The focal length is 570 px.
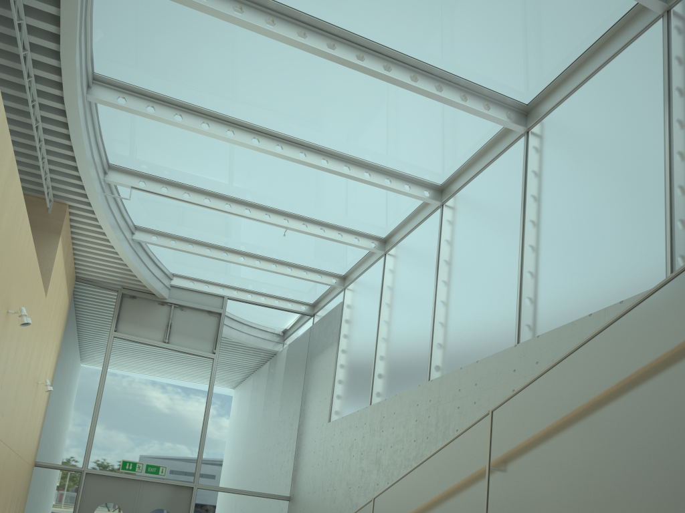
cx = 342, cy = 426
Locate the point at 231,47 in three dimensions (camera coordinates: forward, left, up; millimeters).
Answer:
(5645, 1106, 3773)

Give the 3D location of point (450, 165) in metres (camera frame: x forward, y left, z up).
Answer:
(7.35, -1.40, 3.37)

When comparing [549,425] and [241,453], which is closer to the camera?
[549,425]

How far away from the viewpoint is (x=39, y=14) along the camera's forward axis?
4.87 metres

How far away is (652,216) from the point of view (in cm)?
451

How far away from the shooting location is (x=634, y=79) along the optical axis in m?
4.95

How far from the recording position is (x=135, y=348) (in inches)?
429

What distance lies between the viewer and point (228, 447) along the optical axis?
11.3 metres

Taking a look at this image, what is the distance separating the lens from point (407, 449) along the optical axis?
7437 millimetres

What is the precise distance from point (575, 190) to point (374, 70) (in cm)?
227

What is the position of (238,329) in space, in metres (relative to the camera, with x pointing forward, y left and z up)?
(11.78, 2.16, 2.01)

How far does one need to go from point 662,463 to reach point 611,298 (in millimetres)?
2927

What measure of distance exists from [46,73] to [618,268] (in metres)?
5.61

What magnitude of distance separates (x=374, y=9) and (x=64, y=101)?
3215mm

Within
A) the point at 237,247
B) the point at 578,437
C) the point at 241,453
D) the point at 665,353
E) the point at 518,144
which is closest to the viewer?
the point at 665,353

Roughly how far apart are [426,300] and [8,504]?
21.0 ft

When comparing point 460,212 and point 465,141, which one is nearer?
point 465,141

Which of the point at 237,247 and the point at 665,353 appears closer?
the point at 665,353

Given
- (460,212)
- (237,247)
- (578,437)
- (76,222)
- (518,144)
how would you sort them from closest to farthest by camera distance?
(578,437) < (518,144) < (460,212) < (76,222) < (237,247)

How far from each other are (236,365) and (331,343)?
6.86ft

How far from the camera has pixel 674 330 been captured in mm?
2328

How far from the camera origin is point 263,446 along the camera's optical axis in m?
11.6

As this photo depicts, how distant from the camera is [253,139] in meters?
7.04
